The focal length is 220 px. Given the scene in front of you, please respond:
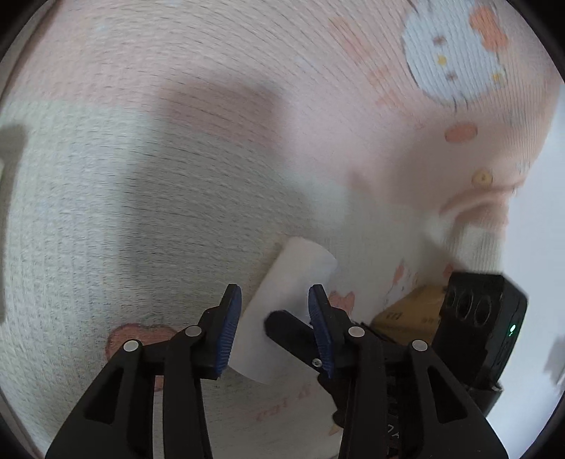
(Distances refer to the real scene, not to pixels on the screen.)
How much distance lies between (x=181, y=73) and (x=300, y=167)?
4.91 inches

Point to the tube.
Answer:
(289, 303)

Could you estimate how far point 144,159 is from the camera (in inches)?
4.08

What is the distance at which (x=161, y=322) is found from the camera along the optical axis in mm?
111

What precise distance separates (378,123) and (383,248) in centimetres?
17.1

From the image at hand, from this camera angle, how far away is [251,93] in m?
0.130

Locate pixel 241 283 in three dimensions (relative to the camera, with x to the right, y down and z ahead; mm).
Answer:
(-26, 34, 148)

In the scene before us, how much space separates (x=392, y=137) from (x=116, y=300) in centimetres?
31.2

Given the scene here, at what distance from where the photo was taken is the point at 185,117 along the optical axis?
4.46 inches

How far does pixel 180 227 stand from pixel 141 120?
0.072 metres

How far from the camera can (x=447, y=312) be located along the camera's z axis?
12.2cm

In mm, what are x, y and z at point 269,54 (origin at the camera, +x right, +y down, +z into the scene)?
(-6, -121, 108)

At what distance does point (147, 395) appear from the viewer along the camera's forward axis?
0.173ft

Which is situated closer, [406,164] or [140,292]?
[140,292]

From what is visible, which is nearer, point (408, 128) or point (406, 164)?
point (408, 128)

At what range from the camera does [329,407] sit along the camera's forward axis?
0.724 feet

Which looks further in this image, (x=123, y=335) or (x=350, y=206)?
(x=350, y=206)

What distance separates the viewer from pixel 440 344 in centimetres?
11.2
